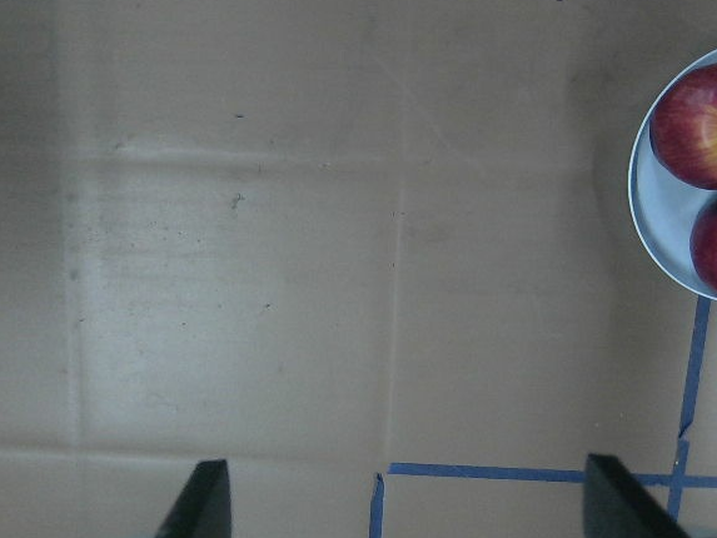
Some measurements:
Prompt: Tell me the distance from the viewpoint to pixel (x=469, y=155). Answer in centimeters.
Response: 41.7 cm

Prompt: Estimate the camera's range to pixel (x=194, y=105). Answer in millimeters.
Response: 417 mm

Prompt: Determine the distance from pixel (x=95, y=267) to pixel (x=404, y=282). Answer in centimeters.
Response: 23.4 cm

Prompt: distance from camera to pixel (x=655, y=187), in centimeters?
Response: 41.0 cm

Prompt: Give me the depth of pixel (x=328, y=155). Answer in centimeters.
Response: 42.0 cm

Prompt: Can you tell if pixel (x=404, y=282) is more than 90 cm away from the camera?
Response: no

